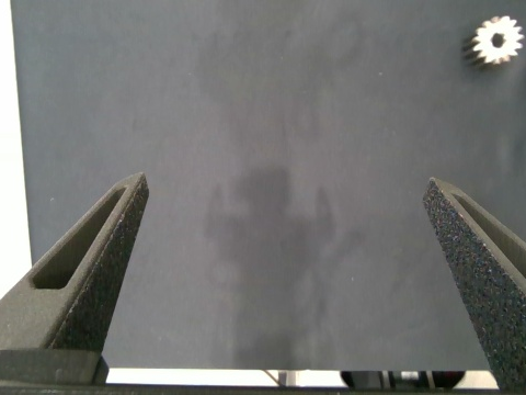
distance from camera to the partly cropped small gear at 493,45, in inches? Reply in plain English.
The partly cropped small gear at 493,45 lies at roughly 13.5 in from the camera.
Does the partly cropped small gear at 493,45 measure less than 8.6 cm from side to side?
Yes.
